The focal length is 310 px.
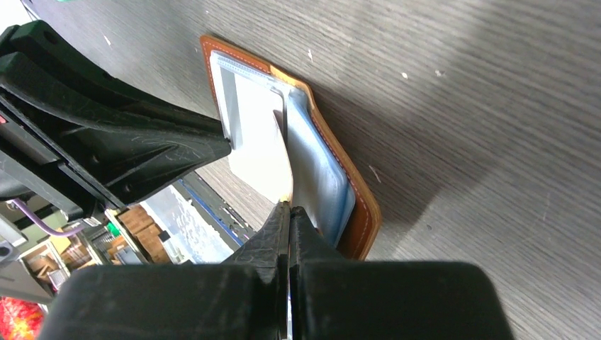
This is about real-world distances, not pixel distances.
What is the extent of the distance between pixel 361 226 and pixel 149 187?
14.6cm

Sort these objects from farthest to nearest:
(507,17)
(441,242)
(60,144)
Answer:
1. (60,144)
2. (441,242)
3. (507,17)

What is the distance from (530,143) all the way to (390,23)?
57 mm

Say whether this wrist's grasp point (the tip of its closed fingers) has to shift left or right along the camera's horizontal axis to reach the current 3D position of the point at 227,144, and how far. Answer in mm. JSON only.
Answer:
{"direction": "left", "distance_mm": 44}

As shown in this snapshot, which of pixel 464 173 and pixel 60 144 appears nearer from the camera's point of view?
pixel 464 173

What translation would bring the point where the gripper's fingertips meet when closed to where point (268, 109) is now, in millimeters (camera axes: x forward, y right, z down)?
(14, -12, -52)

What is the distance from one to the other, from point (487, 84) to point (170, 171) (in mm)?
188

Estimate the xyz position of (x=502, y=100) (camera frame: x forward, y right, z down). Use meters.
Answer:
(0.089, 0.060, -0.021)

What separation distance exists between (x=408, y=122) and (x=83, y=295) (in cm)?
11.0

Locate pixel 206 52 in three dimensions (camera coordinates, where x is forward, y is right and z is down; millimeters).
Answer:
(186, -55, -74)

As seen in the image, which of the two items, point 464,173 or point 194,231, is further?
point 194,231

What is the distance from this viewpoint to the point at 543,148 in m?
0.088

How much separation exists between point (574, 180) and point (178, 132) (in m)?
0.184

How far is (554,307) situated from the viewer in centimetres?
11.3

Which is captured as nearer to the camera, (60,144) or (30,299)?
(60,144)

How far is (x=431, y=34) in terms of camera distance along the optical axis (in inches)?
3.66

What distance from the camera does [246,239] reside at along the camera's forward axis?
1.153 ft

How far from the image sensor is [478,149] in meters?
0.102

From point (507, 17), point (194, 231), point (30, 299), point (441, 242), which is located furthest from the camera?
point (30, 299)

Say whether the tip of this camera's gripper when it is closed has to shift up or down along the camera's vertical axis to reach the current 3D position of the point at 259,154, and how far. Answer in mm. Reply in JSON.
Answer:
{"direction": "up", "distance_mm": 30}

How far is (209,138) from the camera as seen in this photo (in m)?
0.199

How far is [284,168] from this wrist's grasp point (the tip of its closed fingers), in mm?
37

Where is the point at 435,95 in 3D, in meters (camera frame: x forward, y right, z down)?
(0.102, 0.046, -0.026)

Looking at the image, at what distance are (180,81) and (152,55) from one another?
0.042 m

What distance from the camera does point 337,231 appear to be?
146 millimetres

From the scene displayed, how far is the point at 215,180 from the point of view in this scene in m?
0.318

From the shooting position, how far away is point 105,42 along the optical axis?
33.9 cm
